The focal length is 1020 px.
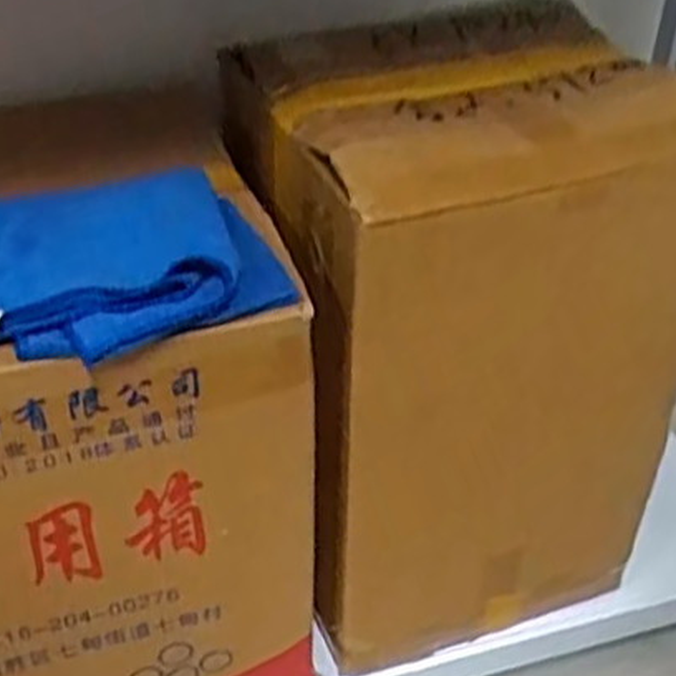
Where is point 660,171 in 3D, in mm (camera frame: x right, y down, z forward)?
(227, -117, 741)

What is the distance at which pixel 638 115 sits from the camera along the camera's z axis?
0.708 m

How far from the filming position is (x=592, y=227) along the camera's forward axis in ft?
2.459

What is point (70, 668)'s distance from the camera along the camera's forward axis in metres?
0.828

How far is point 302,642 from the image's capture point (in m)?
0.917

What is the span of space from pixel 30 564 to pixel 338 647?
0.326 m

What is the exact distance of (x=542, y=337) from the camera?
0.795 meters

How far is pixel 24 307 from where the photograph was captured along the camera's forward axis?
656 mm

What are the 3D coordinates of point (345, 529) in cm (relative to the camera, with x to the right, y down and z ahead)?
(0.6, 16.1, 85.5)

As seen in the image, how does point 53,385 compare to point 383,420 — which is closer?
point 53,385

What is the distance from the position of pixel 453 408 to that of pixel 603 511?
0.754 ft

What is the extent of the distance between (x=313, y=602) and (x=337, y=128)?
416 millimetres

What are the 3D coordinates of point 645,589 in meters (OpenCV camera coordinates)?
(0.324, 0.265, 1.084)

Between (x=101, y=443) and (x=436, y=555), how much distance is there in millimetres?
355

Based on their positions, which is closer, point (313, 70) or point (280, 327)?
point (280, 327)

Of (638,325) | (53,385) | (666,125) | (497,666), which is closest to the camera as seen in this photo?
(53,385)

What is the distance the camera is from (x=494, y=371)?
31.43 inches

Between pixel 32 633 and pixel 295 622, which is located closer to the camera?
pixel 32 633

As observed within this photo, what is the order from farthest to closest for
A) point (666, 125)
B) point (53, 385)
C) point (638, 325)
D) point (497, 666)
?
point (497, 666) > point (638, 325) > point (666, 125) > point (53, 385)

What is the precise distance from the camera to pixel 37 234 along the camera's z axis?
734mm

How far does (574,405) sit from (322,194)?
0.932 ft

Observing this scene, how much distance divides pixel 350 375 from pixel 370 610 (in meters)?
0.288

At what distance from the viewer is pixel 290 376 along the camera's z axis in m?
0.707
